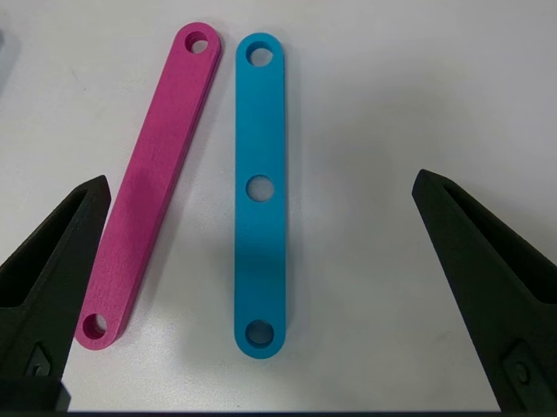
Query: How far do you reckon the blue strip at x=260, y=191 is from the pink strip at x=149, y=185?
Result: About 4.1 centimetres.
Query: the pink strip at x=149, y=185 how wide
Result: About 2.0 centimetres.
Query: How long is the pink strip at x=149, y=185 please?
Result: About 12.7 centimetres.
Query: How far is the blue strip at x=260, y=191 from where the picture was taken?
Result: About 14.8 centimetres.
